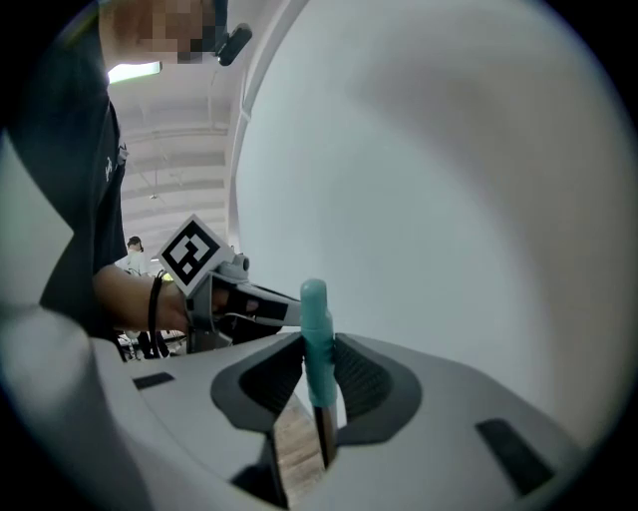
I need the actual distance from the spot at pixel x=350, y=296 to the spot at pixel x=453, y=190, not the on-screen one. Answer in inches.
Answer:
I get 8.7 inches.
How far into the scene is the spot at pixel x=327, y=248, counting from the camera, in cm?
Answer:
Approximately 30.5 centimetres.
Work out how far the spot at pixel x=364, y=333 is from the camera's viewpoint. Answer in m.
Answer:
The spot at pixel x=364, y=333 sits about 0.246 metres away.
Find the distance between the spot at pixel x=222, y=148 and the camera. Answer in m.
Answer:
I'd estimate 2.118 metres.
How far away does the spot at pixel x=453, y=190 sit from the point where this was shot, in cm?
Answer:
11.5 centimetres.
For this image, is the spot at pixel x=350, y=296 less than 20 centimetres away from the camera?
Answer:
No.
